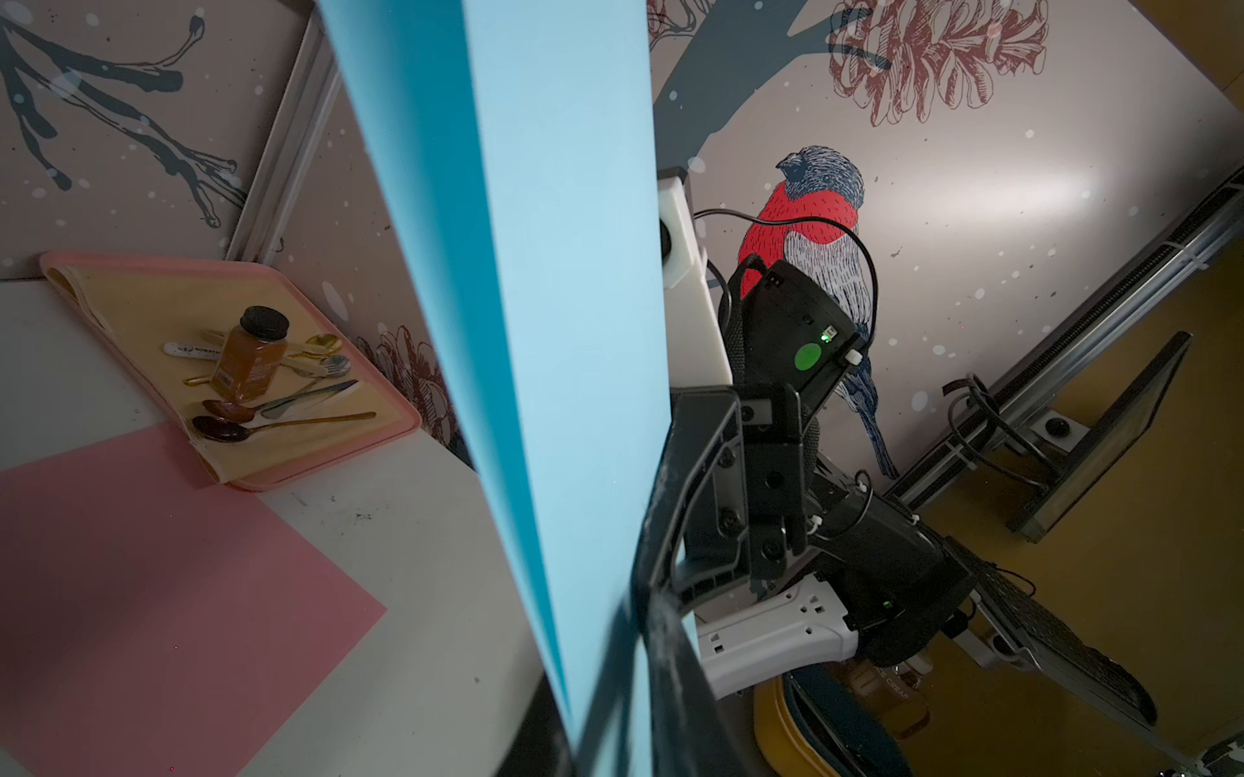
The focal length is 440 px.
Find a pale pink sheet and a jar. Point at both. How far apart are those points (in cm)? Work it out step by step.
Pale pink sheet: at (179, 619), depth ~ 35.1 cm
Jar: at (253, 351), depth ~ 49.1 cm
Difference in the image plane ~ 21.8 cm
Depth difference = 49.1 - 35.1 = 14.0 cm
Distance = sqrt(difference in the image plane**2 + depth difference**2) = sqrt(21.8**2 + 14.0**2) = 25.9 cm
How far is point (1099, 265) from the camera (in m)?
0.542
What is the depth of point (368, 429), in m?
0.617
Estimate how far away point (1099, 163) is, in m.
0.516
